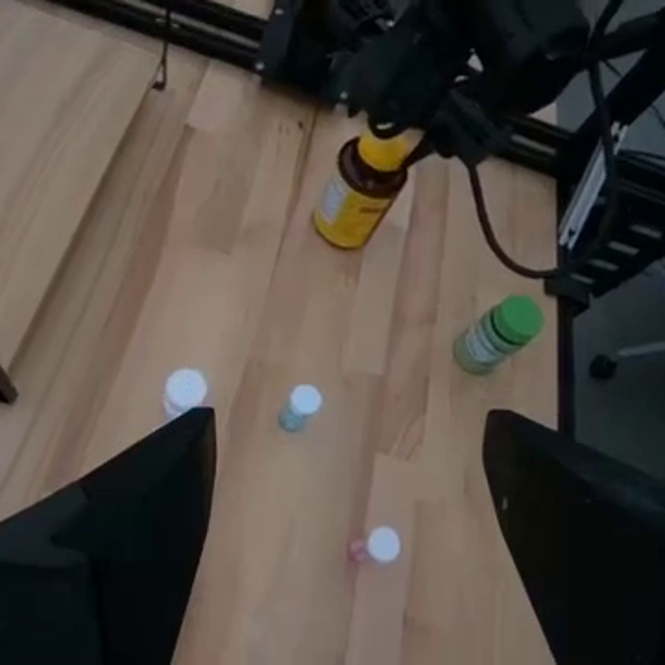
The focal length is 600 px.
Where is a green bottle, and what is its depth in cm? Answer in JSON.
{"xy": [507, 329], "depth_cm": 56.0}
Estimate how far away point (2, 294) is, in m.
0.499
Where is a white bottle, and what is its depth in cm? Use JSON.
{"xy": [305, 399], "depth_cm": 50.8}
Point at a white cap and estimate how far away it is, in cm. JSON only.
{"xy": [383, 545], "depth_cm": 47.4}
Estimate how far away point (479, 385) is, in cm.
63.3
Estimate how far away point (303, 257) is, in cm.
64.3
